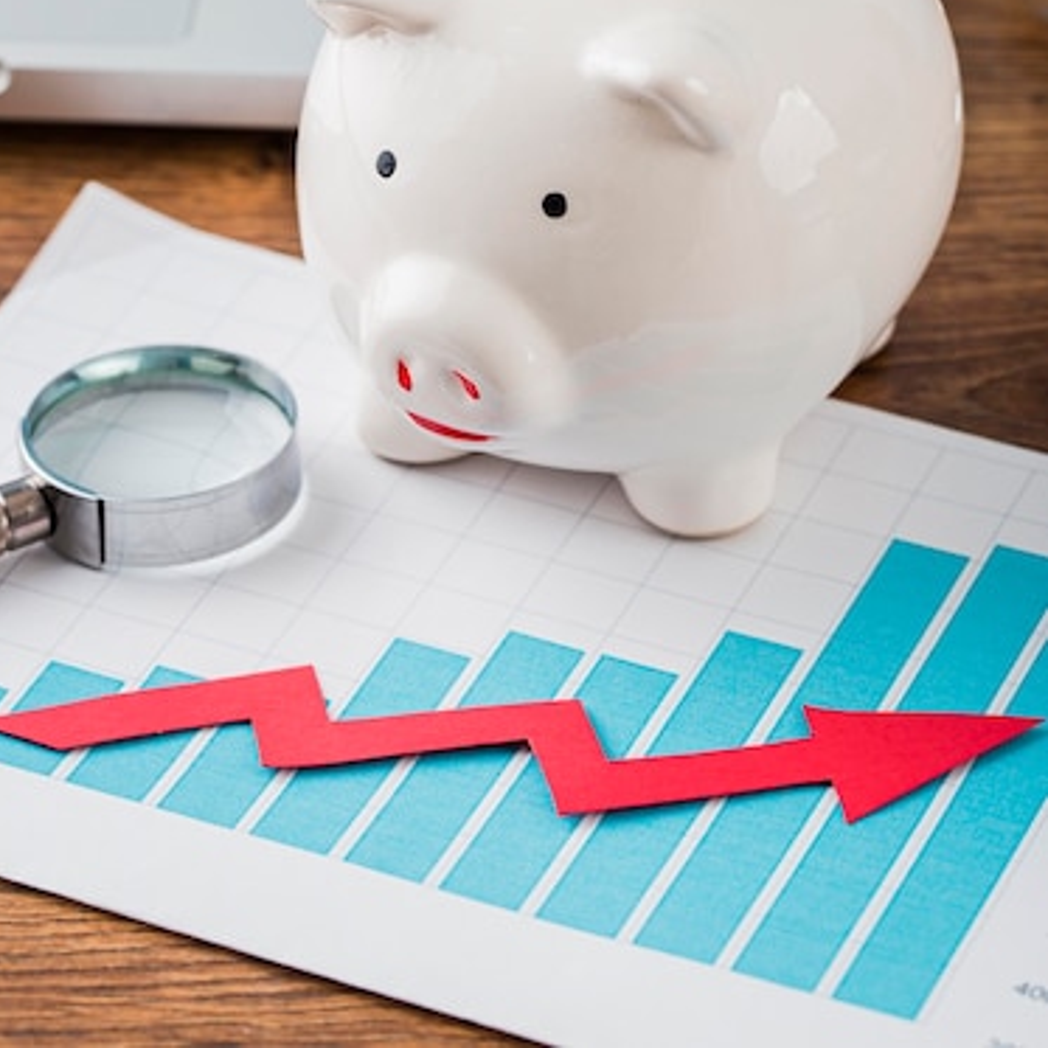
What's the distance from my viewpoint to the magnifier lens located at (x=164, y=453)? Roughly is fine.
0.66 m
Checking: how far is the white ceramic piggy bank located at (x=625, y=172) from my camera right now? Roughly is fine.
0.59 m
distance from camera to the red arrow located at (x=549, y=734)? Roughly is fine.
0.62 m
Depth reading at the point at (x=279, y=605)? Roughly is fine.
0.64 m
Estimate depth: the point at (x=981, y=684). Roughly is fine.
0.63 m
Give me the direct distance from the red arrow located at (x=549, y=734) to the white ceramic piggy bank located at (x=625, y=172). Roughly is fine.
0.09 m
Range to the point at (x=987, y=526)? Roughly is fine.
0.65 m
